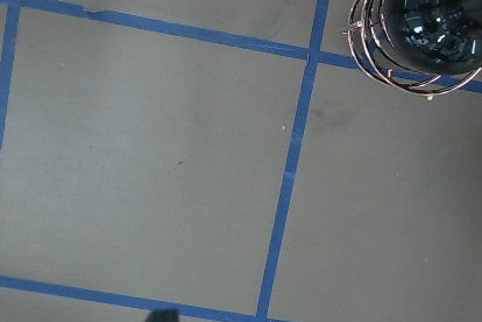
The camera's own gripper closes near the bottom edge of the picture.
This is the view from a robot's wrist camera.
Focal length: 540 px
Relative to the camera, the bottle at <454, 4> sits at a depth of 10.2 in.
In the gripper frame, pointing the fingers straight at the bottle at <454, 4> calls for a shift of 2.4 in to the right and 4.1 in up.
